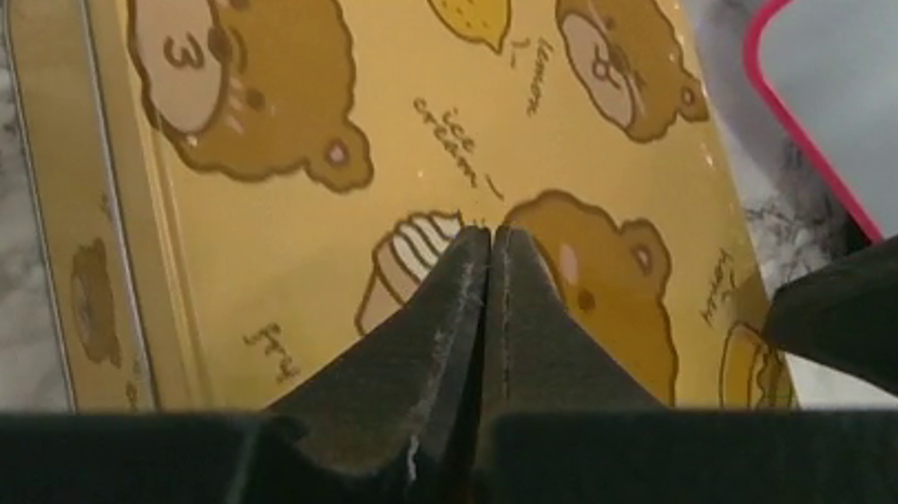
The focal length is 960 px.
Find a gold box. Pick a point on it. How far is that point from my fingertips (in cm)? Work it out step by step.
Where the fingertips would meet: at (493, 247), depth ≈ 14.9 cm
Gold box: at (352, 54), depth ≈ 21.3 cm
Ahead = object depth - fingertip depth = 21.3 - 14.9 = 6.4 cm
Right of the fingertips ≈ -3.4 cm
Down from the fingertips ≈ -3.5 cm
Distance = sqrt(ahead^2 + right^2 + down^2) = sqrt(6.4^2 + (-3.4)^2 + (-3.5)^2) = 8.0 cm
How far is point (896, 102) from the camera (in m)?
0.411
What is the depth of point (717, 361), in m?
0.270
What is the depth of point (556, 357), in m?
0.092
